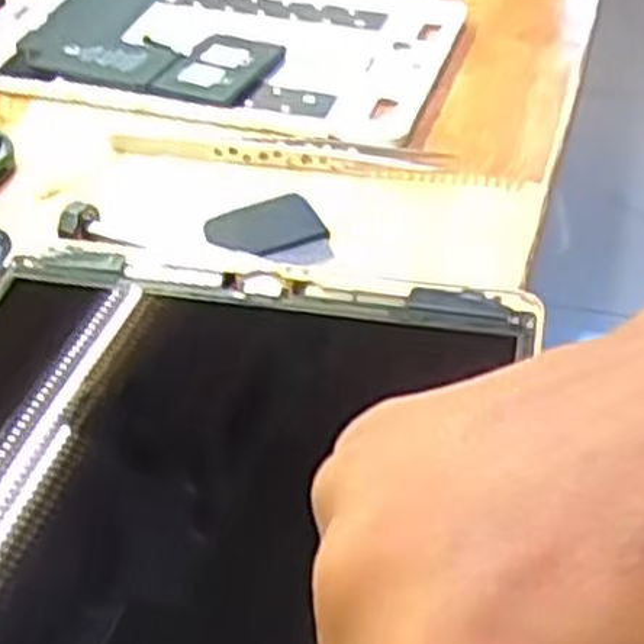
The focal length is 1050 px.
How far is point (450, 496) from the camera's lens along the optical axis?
0.487ft

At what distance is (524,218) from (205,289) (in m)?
0.141

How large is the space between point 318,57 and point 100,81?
0.300 ft

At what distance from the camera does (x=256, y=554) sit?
89.2 centimetres

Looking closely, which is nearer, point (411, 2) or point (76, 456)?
point (411, 2)

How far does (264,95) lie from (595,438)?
30.3cm

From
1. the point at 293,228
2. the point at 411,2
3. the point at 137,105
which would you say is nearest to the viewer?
the point at 293,228

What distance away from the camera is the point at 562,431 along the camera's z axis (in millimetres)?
155

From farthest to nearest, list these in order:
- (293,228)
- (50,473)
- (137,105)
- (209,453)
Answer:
(209,453), (50,473), (137,105), (293,228)

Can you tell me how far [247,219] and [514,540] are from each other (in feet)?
0.812

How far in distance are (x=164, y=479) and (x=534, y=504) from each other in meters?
0.636

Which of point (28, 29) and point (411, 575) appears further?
point (28, 29)

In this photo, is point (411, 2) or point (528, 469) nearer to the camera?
point (528, 469)

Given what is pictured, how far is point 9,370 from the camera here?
540mm

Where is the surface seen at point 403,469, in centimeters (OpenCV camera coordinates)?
(1.2, 2.2, 15.6)

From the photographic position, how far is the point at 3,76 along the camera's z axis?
0.435 meters

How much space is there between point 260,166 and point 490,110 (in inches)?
3.91

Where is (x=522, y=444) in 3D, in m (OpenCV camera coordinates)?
(0.030, 0.018, 0.155)

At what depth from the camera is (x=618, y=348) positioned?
0.170m

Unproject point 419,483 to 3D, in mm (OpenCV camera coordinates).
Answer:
(14, 23, 152)

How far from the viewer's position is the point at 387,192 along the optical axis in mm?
401

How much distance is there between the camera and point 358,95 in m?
0.437

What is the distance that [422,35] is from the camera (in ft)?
1.540
